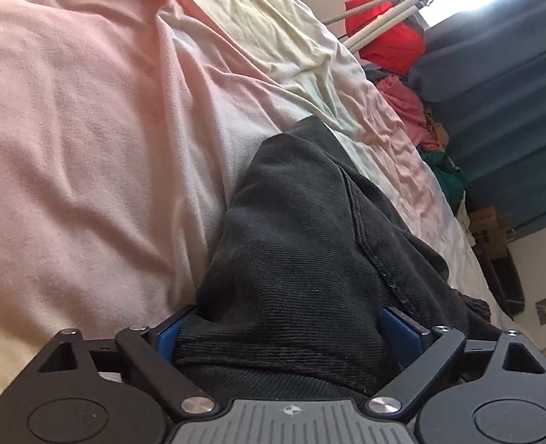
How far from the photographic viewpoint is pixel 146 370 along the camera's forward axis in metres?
0.074

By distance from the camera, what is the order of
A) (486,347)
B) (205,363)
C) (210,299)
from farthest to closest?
(210,299), (205,363), (486,347)

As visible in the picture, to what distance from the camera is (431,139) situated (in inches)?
56.12

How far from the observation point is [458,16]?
46.54 inches

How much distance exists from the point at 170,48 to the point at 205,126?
0.234ft

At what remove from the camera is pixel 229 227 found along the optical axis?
172 mm

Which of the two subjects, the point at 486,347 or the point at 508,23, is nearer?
the point at 486,347

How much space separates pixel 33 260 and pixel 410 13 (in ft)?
4.691

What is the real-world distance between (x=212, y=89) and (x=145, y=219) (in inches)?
4.81

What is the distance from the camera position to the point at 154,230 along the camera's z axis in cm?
16.3

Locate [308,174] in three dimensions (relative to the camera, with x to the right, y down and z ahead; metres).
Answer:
(0.021, -0.028, 0.191)

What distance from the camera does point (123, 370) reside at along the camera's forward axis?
0.086 meters

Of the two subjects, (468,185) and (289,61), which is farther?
(468,185)

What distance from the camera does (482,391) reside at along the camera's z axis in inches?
2.15

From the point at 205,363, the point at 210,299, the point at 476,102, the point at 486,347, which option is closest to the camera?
the point at 486,347

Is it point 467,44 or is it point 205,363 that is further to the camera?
point 467,44

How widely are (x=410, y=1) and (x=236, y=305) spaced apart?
49.57 inches

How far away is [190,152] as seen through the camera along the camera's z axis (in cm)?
19.4

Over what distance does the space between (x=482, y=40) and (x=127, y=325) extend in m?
1.866

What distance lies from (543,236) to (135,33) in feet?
8.466

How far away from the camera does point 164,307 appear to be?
154 mm

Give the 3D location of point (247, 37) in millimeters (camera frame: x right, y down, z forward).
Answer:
(-33, -218, 331)

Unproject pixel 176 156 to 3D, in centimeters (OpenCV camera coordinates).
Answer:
(-5.7, -3.9, 18.2)
